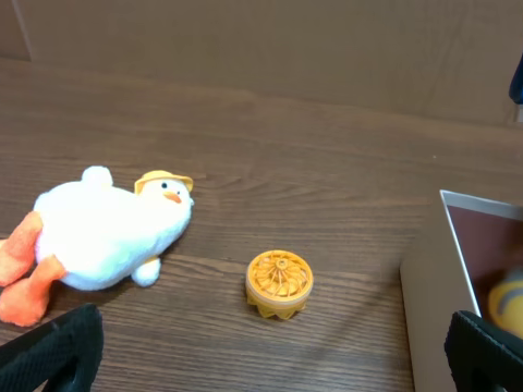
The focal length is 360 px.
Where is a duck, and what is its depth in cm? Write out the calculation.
Pixel: (97, 230)
Edge pixels: (71, 182), (106, 287)
Size in the image = √((106 - 71)² + (287 - 182)²) = 111 px
Real size ≈ 7.9 cm
Depth = focal length × real size / size in the image = 360 × 7.9 / 111 = 25.6 cm
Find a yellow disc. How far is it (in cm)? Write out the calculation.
Pixel: (279, 272)
Edge pixels: (280, 250), (280, 317)
Size in the image = 317 - 250 = 67 px
Real size ≈ 5.4 cm
Depth = focal length × real size / size in the image = 360 × 5.4 / 67 = 29.0 cm
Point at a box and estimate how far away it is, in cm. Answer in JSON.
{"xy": [485, 235], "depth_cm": 28.3}
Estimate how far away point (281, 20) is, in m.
0.520
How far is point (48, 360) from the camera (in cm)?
7.4
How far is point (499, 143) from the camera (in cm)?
56.1
